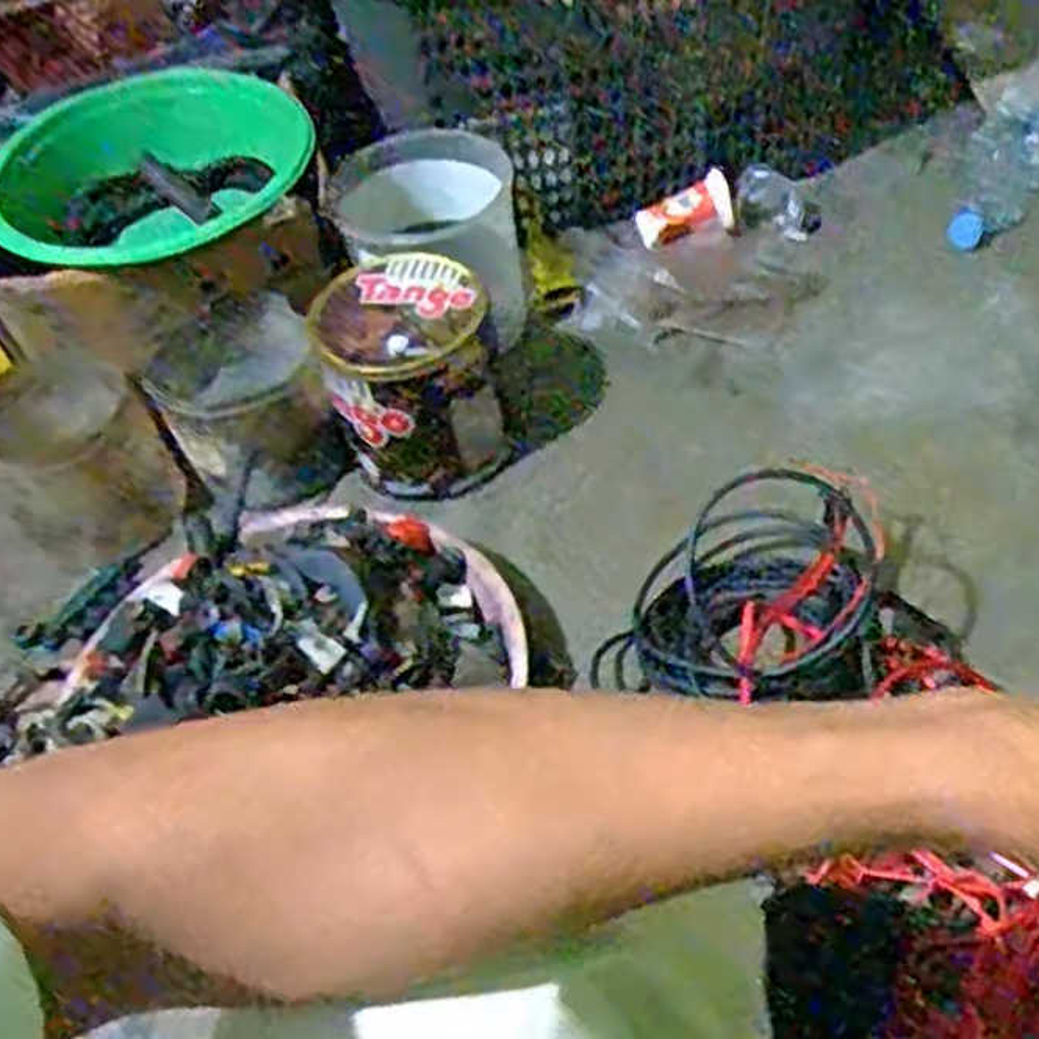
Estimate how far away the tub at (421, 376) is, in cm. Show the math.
Endpoints: (408, 253), (408, 498)
Real span ≈ 22.0 cm
Span in the image = 498 - 253 = 245 px
Focal length ≈ 1160 px
Depth = focal length × real span / span in the image = 1160 × 22.0 / 245 = 104.2 cm
